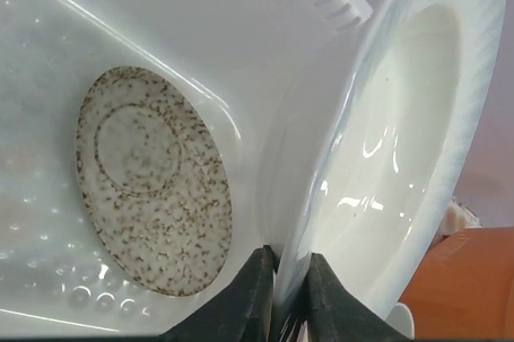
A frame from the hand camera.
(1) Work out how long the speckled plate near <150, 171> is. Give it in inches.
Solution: 7
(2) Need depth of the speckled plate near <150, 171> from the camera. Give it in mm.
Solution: 320
